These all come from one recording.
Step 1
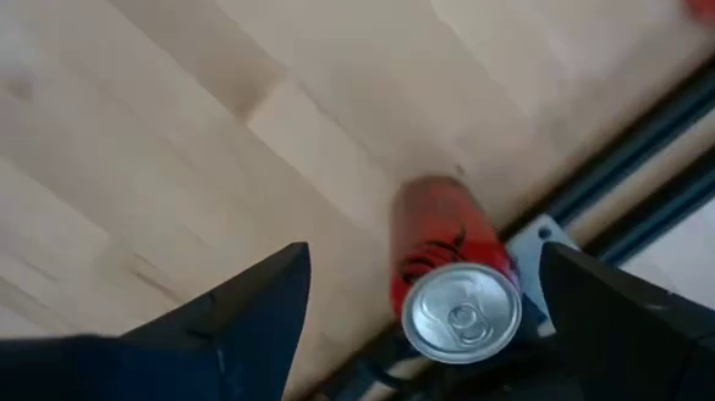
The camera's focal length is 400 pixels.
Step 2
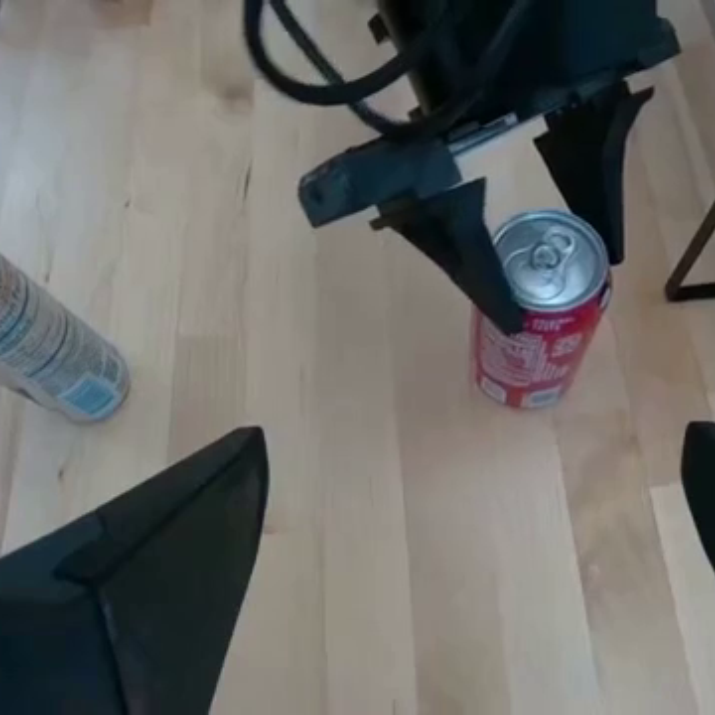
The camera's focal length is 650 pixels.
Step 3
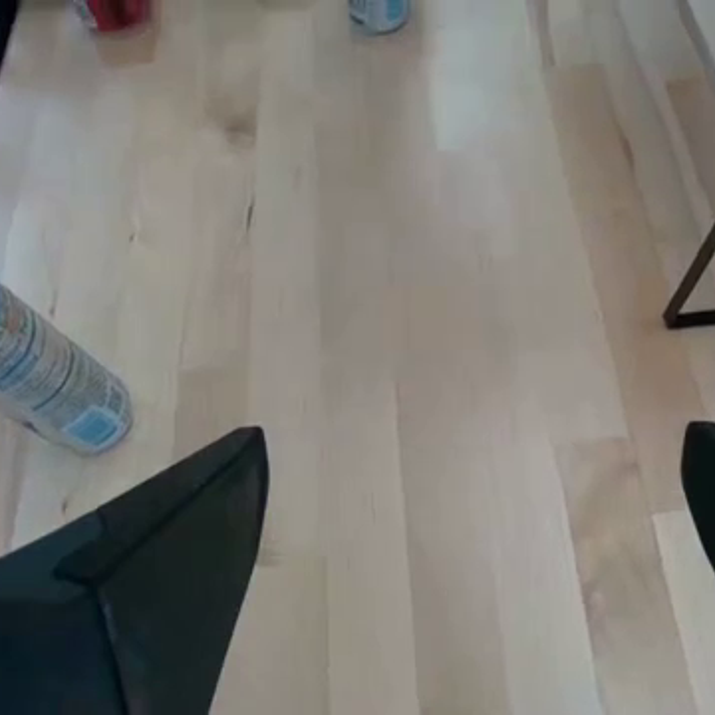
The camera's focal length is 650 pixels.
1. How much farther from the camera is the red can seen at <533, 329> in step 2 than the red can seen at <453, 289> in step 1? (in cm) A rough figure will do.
14 cm
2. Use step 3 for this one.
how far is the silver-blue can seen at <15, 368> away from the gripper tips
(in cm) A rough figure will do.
Around 28 cm
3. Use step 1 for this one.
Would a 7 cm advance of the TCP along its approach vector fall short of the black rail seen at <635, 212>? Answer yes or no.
Yes
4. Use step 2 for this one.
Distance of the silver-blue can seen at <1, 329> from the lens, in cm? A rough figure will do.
Around 30 cm
